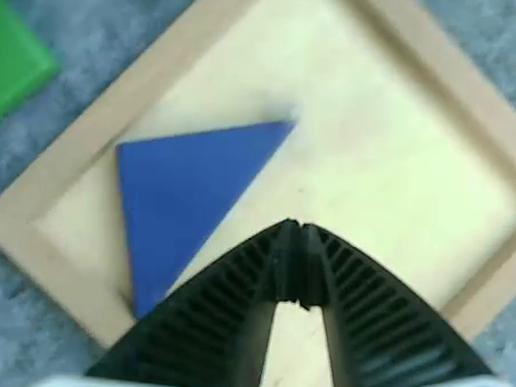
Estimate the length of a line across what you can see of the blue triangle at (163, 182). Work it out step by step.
True size ≈ 3.4 cm
Edge pixels: (118, 147), (218, 225)
Apparent size = √((218 − 118)² + (225 − 147)²) = 127 px
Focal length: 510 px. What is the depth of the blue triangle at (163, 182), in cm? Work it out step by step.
Distance from the camera = focal length × true size ÷ apparent size = 510 × 3.4 ÷ 127 = 13.7 cm
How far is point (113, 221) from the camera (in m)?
0.14
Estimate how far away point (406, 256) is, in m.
0.15
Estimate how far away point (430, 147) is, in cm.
14.9
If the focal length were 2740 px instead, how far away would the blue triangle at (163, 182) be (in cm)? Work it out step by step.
Distance from the camera = focal length × true size ÷ apparent size = 2740 × 3.4 ÷ 127 = 73.4 cm
